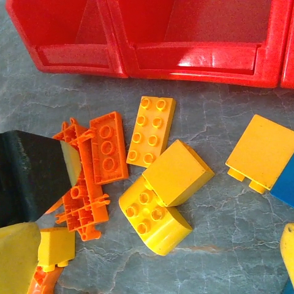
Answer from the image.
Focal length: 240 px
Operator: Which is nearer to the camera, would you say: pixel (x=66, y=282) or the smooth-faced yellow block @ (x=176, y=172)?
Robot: smooth-faced yellow block @ (x=176, y=172)
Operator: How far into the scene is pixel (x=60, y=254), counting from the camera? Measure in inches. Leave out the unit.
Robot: 9
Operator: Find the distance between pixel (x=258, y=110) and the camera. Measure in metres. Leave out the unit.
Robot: 0.18
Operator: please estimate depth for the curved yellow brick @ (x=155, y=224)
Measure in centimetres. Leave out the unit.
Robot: 18
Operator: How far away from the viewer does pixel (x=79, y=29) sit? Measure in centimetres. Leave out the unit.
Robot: 29
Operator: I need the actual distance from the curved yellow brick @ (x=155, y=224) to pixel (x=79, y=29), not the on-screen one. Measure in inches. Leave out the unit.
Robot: 10
